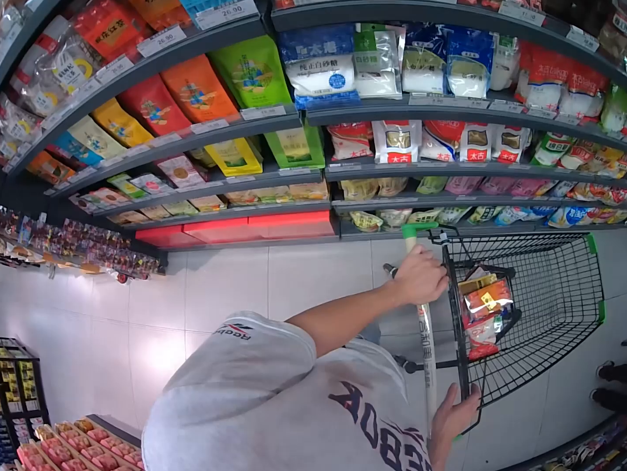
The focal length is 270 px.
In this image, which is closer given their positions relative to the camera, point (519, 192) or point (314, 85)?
point (314, 85)

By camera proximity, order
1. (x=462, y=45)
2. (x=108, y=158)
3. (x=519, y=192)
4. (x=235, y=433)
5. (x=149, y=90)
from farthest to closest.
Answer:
(x=519, y=192) → (x=108, y=158) → (x=149, y=90) → (x=462, y=45) → (x=235, y=433)

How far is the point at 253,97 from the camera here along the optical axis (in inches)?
21.68

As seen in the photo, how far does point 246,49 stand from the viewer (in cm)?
43.1

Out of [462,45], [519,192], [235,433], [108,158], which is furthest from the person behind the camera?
[519,192]

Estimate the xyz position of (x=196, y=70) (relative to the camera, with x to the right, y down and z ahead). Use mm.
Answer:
(-245, -354, 456)

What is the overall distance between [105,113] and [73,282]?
2.382 meters

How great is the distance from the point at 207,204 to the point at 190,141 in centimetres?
49.9

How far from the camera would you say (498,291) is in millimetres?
826

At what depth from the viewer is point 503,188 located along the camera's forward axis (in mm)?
960

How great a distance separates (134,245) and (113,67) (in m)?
1.278

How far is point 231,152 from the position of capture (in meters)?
0.785

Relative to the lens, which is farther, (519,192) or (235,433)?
(519,192)

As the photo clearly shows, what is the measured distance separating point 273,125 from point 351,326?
48.4 cm

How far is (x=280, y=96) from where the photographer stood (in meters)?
0.549

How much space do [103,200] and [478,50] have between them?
1435mm

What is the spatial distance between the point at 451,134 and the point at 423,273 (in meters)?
0.513

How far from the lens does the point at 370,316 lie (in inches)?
17.31

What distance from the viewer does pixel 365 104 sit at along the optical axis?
0.562 m

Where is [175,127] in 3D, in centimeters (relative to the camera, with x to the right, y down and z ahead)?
(-35.4, -28.5, 59.2)

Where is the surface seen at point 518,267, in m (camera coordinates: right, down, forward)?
(0.875, 0.117, 0.902)

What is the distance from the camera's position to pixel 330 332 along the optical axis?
400 mm

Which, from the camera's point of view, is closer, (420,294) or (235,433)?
(235,433)
